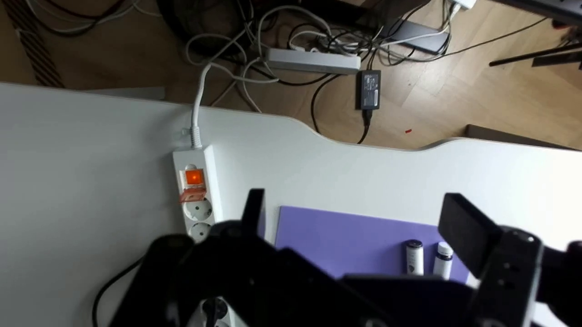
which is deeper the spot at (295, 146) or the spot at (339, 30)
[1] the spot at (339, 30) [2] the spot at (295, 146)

1

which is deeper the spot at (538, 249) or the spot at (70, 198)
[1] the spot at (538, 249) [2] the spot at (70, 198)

2

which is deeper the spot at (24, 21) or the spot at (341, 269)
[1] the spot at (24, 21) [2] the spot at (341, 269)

1

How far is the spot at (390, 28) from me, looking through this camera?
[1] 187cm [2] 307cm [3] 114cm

3

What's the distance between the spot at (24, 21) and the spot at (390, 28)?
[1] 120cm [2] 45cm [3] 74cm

1

